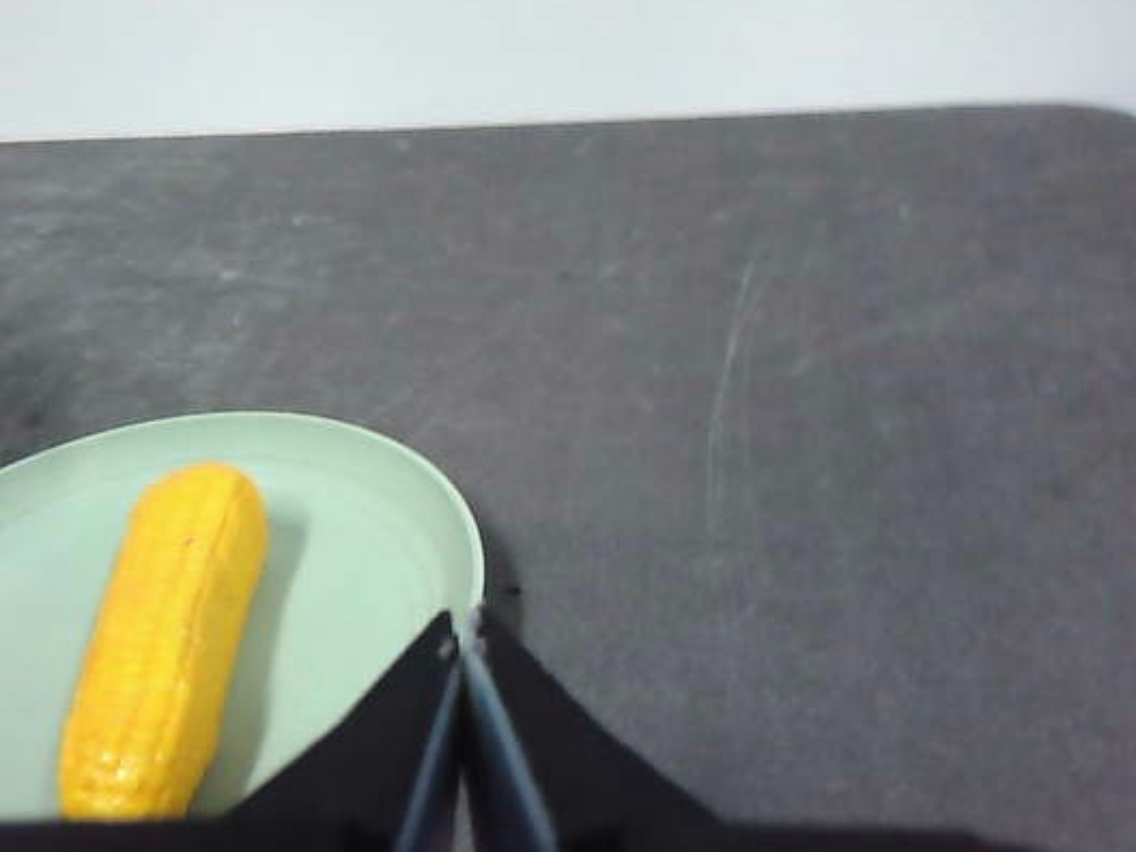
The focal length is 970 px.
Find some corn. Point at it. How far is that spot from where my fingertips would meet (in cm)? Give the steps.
Where the fingertips would meet: at (463, 634), depth ≈ 13.4 cm
Corn: at (143, 723), depth ≈ 23.5 cm
Ahead = object depth - fingertip depth = 23.5 - 13.4 = 10.1 cm
Right of the fingertips ≈ -7.7 cm
Down from the fingertips ≈ 4.1 cm
Distance = √(ahead² + right² + down²) = √(10.1² + (-7.7)² + 4.1²) = 13.3 cm
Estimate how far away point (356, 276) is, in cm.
54.0
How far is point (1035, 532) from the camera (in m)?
0.32
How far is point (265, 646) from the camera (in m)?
0.30
